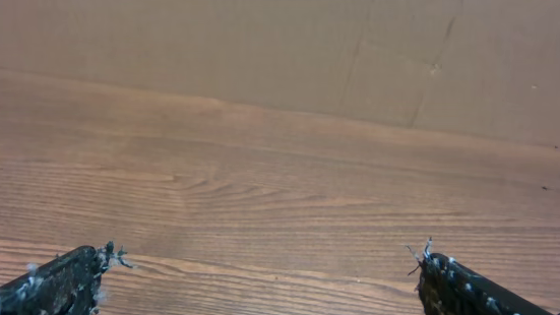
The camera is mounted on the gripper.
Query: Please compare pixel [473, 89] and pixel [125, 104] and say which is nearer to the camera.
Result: pixel [125, 104]
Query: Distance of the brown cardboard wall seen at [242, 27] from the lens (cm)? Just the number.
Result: 54.6
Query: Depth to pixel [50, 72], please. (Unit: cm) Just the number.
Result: 57.3
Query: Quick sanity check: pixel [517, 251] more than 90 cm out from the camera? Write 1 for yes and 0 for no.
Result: 0
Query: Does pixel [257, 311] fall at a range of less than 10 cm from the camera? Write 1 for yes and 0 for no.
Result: 0
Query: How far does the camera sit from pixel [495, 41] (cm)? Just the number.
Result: 57.5
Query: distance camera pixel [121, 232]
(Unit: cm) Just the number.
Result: 30.7
